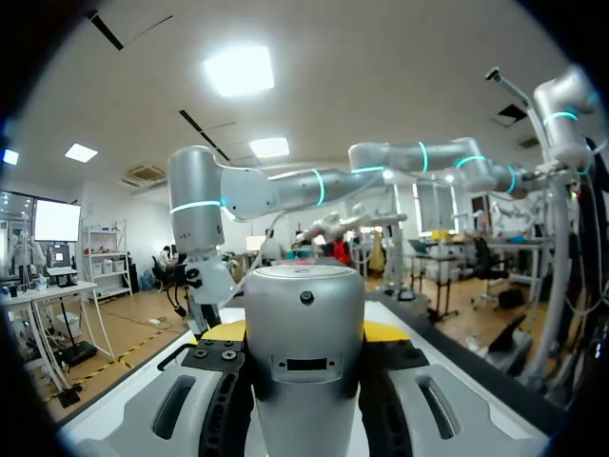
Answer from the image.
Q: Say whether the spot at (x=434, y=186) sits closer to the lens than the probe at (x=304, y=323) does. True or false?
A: false
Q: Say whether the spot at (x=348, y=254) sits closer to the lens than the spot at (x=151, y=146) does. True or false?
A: false
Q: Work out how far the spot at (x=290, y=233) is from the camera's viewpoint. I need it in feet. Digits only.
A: 15.3
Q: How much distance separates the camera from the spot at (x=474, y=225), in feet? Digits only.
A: 13.3
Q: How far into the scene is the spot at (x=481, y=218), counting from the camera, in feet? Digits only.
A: 12.4
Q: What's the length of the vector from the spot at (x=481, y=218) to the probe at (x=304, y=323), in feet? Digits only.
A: 19.0
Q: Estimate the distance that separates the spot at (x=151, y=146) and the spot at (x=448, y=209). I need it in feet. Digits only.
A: 20.5
